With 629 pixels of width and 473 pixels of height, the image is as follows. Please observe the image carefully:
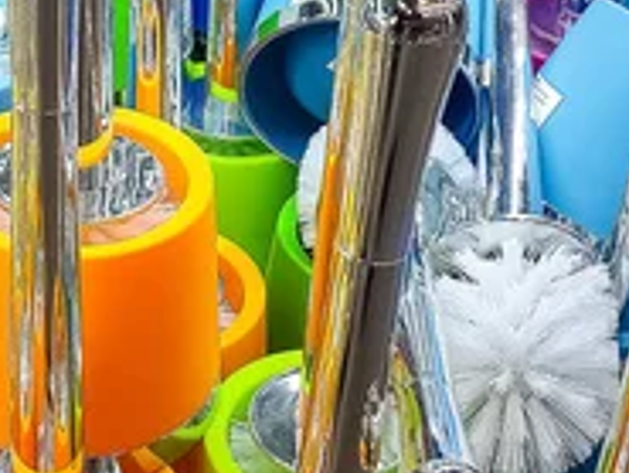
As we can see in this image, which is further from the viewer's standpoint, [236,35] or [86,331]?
[236,35]

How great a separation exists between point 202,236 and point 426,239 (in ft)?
0.24

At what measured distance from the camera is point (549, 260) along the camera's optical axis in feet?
1.26

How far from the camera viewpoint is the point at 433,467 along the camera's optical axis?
0.90ft

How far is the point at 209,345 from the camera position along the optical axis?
13.7 inches

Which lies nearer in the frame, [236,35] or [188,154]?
[188,154]

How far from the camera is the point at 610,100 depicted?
435 mm

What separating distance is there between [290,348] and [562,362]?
9 cm

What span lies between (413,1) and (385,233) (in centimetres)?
4

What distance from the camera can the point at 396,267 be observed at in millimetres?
252

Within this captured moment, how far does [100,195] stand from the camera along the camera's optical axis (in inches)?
13.5

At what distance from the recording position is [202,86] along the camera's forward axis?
0.46m

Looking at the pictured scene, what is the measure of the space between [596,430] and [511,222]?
0.19 feet

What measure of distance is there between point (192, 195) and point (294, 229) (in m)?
0.09

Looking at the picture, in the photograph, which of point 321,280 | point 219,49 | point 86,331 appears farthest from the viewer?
point 219,49

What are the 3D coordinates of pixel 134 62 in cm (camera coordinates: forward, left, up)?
(42, 5, 5)

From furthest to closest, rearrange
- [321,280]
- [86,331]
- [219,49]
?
[219,49] > [86,331] > [321,280]

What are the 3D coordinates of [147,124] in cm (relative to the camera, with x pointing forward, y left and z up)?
(36, 4, 3)

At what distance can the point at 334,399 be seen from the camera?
268 mm

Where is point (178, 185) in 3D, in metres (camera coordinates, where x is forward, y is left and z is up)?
(0.35, 0.03, 0.01)

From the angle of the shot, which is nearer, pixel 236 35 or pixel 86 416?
pixel 86 416

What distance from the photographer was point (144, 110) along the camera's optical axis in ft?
1.39

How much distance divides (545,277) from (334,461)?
120 millimetres
